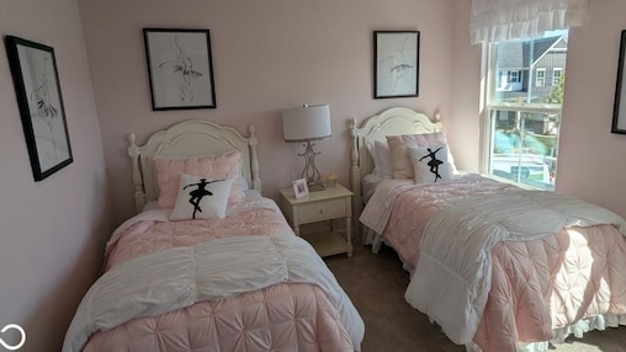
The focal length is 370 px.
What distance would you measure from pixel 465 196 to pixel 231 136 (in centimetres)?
194

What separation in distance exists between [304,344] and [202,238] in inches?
37.1

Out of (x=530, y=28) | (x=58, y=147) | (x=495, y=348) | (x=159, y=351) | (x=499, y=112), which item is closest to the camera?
(x=159, y=351)

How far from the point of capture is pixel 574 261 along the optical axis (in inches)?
76.2

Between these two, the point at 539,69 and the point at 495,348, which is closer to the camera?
the point at 495,348

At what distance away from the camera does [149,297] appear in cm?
155

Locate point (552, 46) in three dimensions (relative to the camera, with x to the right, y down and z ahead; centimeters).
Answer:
(182, -99, 266)

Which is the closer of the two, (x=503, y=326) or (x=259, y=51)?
(x=503, y=326)

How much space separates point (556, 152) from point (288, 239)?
218 centimetres

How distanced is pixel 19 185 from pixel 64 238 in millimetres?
550

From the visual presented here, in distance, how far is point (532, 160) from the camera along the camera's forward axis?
3026 mm

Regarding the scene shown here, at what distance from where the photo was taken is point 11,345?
5.00 feet

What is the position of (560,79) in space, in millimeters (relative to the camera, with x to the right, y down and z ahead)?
(1857, -727, 2645)

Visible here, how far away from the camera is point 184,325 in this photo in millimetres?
1527

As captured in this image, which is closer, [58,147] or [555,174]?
[58,147]

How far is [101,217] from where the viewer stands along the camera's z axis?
2836 mm

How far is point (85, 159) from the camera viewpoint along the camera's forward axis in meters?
2.58

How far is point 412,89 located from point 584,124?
1.54m

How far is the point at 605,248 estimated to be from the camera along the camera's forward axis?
1.99 metres

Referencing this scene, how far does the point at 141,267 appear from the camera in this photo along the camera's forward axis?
1.80 meters

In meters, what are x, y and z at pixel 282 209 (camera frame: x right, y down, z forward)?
(-0.27, 0.30, 3.37)

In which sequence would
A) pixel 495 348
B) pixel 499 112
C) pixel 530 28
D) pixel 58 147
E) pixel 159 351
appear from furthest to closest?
1. pixel 499 112
2. pixel 530 28
3. pixel 58 147
4. pixel 495 348
5. pixel 159 351

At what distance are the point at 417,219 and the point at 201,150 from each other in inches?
71.9
